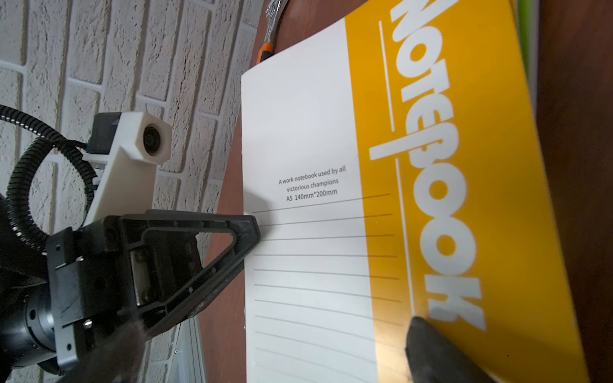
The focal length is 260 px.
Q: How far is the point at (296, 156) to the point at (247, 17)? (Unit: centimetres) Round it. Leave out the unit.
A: 39
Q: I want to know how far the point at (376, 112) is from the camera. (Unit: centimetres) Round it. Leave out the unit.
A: 13
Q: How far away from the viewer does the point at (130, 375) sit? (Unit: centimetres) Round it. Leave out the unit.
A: 8
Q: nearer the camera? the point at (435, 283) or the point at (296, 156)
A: point at (435, 283)
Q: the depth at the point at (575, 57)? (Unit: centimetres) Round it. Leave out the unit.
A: 9
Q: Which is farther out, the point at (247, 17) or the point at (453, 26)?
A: point at (247, 17)
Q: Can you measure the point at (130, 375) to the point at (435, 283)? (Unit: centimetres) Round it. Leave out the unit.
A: 11
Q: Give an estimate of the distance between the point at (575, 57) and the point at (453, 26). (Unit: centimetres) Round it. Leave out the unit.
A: 4
